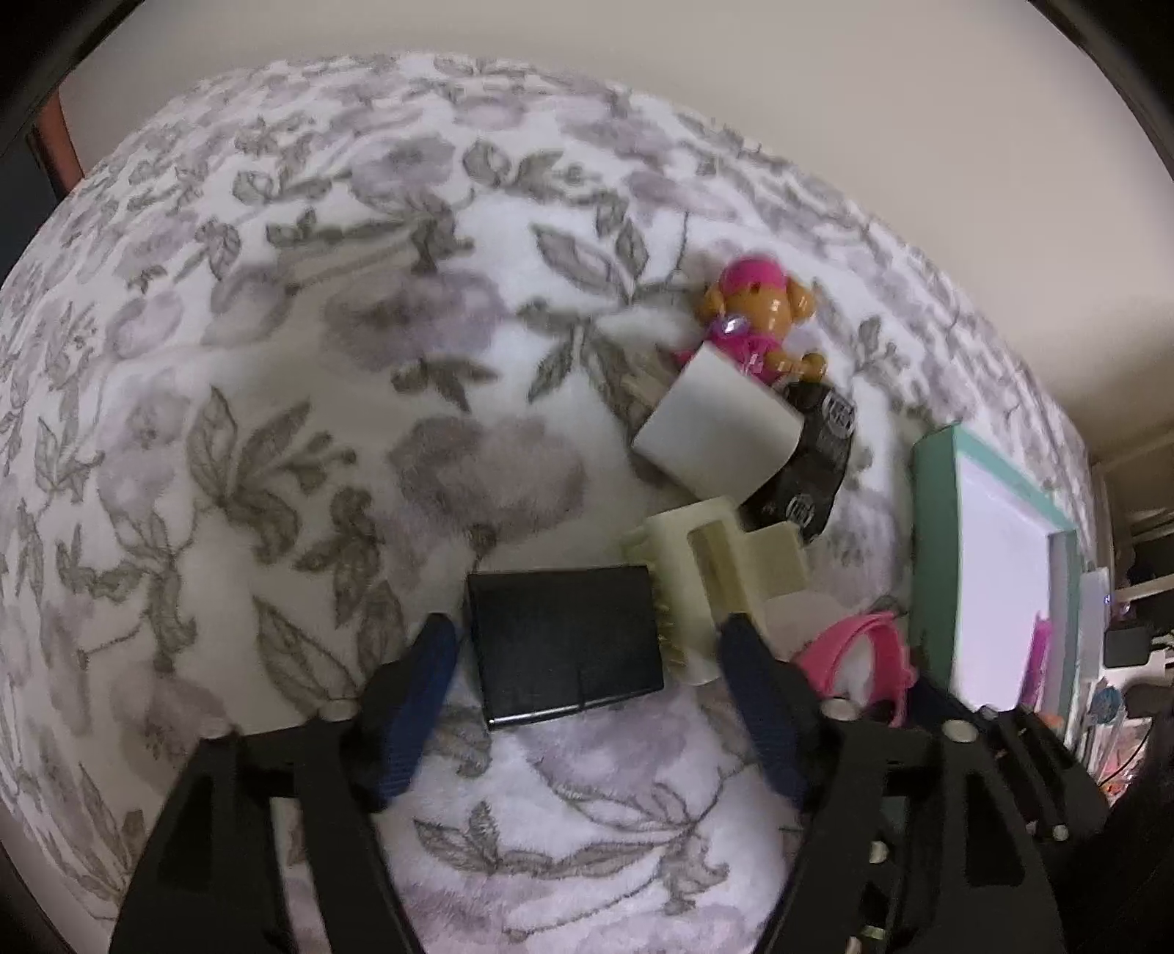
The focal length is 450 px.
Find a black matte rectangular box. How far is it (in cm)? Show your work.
Location: (560, 641)
Edges: (555, 570), (575, 712)
Span in pixels = √((575 - 555)² + (712 - 570)²) = 143 px
Real span ≈ 3.8 cm
Distance from the camera = focal length × real span / span in pixels = 450 × 3.8 / 143 = 12.0 cm
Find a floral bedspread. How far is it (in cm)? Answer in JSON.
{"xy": [320, 346], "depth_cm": 14.6}
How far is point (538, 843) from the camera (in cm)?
11.9
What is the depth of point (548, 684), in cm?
10.9
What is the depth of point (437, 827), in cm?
11.4
